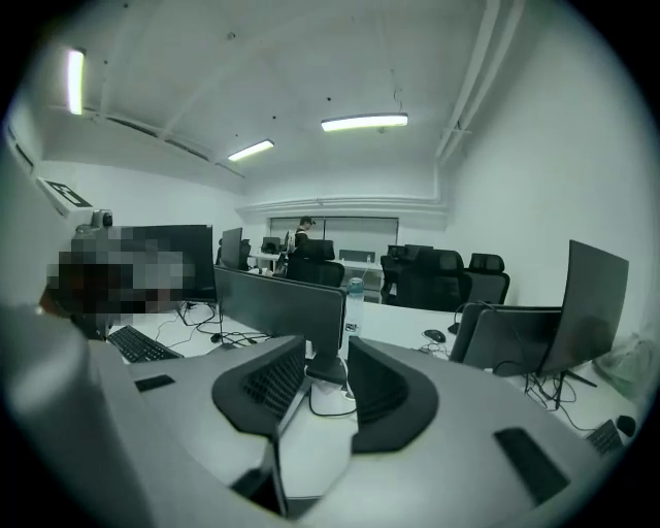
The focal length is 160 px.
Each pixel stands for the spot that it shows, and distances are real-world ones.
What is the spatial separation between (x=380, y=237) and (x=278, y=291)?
3304 millimetres

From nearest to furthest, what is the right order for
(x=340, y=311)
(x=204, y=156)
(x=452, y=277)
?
(x=340, y=311), (x=452, y=277), (x=204, y=156)

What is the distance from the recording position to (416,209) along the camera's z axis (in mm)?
3059

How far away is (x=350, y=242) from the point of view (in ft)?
12.41

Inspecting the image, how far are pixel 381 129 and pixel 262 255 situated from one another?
3.77 meters

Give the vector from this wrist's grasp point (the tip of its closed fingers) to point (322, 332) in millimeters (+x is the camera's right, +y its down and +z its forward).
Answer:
(-29, 188, 388)

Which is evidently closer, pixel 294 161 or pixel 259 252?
pixel 294 161

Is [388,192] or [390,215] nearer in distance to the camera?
[388,192]

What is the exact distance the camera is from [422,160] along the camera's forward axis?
2662mm

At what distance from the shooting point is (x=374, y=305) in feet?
3.41

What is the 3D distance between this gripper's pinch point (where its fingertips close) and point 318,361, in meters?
0.45

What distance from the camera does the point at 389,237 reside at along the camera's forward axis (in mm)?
3434

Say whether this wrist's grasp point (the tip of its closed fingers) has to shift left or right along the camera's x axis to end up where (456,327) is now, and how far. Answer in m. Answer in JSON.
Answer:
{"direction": "right", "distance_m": 0.669}

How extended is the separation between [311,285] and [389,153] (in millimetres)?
3612

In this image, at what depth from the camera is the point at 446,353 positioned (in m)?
0.49

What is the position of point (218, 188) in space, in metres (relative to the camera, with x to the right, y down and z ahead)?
(-3.129, -1.981, 3.456)

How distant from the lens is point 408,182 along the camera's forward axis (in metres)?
2.84

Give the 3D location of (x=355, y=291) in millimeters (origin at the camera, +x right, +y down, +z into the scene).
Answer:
(92, 126, 630)

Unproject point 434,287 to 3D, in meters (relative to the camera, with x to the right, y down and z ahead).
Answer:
(0.725, 0.189, 0.990)

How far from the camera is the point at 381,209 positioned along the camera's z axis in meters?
3.31

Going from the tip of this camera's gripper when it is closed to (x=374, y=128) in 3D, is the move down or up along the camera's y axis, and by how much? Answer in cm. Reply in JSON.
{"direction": "up", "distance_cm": 249.3}

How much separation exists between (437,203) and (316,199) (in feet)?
8.26

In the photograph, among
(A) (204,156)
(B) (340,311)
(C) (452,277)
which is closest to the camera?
(B) (340,311)

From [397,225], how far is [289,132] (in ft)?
10.02

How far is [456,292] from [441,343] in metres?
0.55

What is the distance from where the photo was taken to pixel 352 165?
319.9cm

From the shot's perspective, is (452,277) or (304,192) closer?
(452,277)
